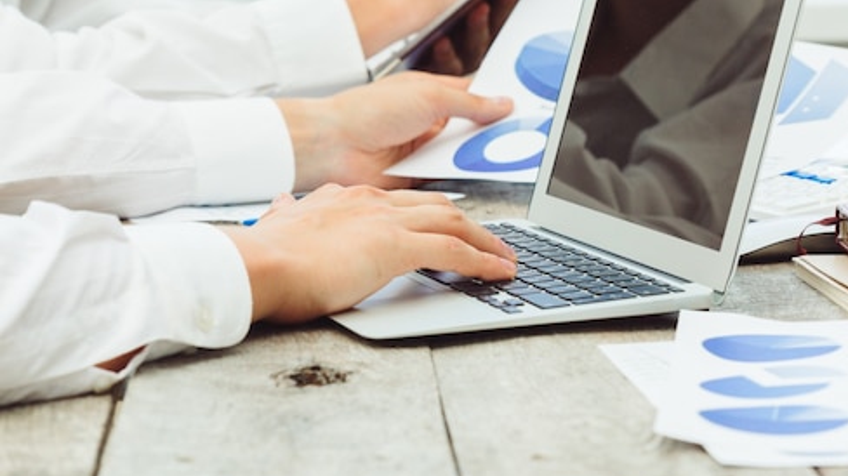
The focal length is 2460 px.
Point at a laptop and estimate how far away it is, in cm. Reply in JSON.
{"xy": [631, 145], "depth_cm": 158.4}
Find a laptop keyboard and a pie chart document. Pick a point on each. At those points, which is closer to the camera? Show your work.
Laptop keyboard: pixel (553, 277), depth: about 153.4 cm
Pie chart document: pixel (515, 79), depth: about 190.2 cm
Depths: 153.4 < 190.2
Closer: laptop keyboard
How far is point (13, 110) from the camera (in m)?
1.643
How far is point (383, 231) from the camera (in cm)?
149.8
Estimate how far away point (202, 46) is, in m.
1.921
